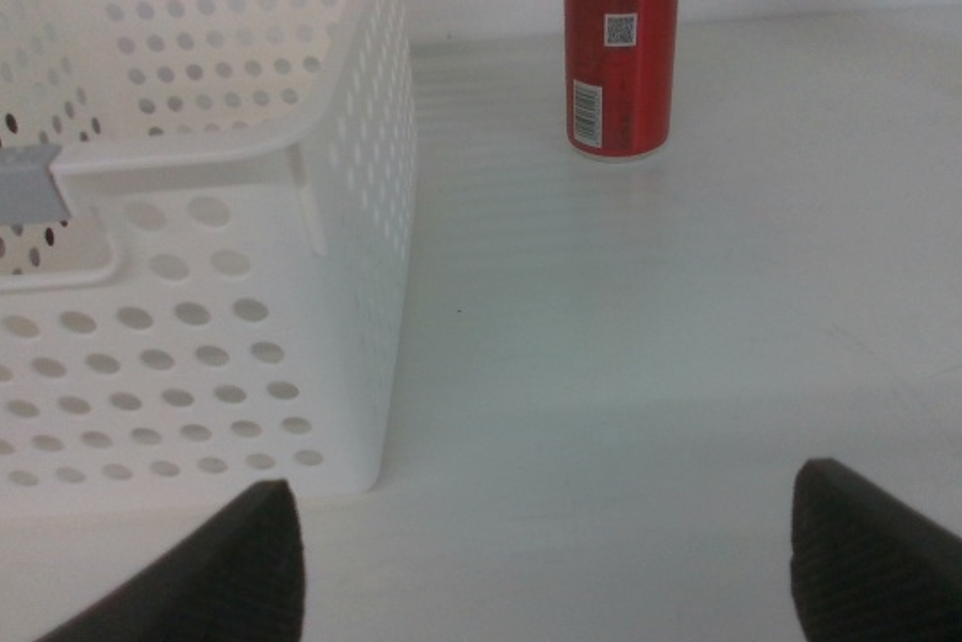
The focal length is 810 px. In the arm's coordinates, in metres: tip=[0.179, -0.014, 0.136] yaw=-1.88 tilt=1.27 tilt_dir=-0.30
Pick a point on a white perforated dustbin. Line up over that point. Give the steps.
White perforated dustbin: pixel (175, 268)
Going straight down, the gripper lands: below the image
Gap right in the image ≈ -0.093 m
Gap up in the image ≈ 0.094 m
Image right, in the arm's axes = (cos(yaw), sin(yaw)) = (cos(-1.88), sin(-1.88)) = (-0.304, -0.953)
Image up, in the arm's axes = (-sin(yaw), cos(yaw)) = (0.953, -0.304)
Move = gap right × image right + gap up × image up = -0.093 × (-0.304, -0.953) + 0.094 × (0.953, -0.304) = (0.118, 0.060) m
New position = tip + move = (0.179, -0.014) + (0.118, 0.060) = (0.297, 0.046) m
Length of the move = √(0.118² + 0.060²) = 0.132 m
Lined up before the move (within 0.02 m)? 0.132 ≥ 0.02, so no
